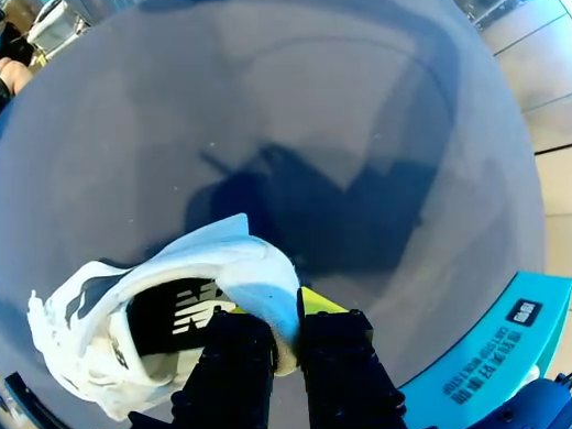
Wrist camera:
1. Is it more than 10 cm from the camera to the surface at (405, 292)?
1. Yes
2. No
1. Yes
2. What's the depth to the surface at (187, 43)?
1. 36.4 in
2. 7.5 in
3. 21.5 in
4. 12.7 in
2. 7.5 in
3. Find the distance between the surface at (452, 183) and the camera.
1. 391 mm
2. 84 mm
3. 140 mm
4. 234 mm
4. 234 mm
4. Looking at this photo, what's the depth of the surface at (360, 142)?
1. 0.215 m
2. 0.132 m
1. 0.215 m
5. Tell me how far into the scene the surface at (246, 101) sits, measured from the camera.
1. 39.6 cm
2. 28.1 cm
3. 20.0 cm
3. 20.0 cm
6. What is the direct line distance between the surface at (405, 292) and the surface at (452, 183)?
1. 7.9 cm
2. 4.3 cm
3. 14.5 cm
3. 14.5 cm
